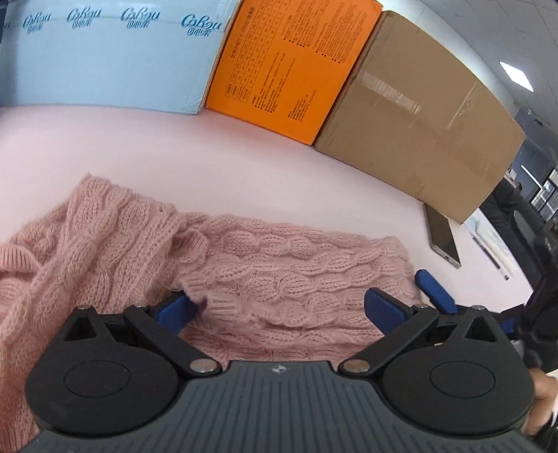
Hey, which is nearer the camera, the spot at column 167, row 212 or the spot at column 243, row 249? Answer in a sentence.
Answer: The nearer one is the spot at column 167, row 212.
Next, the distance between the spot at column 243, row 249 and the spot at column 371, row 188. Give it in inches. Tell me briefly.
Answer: approx 11.8 in
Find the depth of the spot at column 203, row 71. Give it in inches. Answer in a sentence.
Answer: The depth is 12.3 in.
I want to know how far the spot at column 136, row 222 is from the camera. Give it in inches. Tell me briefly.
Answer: Around 5.5 in.
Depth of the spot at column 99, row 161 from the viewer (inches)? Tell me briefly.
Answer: About 8.4 in from the camera.
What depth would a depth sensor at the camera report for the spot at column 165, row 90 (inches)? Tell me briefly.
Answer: Estimated at 12.4 in.
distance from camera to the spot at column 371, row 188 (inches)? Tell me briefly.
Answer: Depth: 16.4 in.
